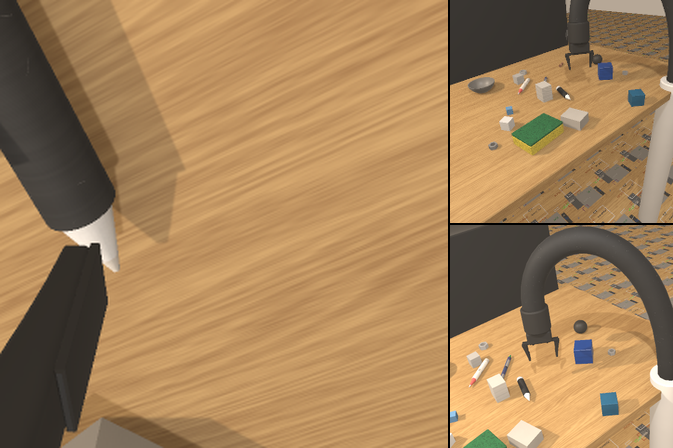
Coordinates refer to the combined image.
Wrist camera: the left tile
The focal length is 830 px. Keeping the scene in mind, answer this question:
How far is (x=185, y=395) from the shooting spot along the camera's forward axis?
0.256 meters

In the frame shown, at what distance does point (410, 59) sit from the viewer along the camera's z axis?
0.564 feet

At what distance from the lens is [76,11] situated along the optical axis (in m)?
0.170

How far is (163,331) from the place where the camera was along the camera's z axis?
0.777 feet

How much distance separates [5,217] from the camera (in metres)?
0.211

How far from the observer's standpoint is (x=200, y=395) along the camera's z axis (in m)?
0.256

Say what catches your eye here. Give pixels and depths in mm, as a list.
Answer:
- marker [3, 70]: 161 mm
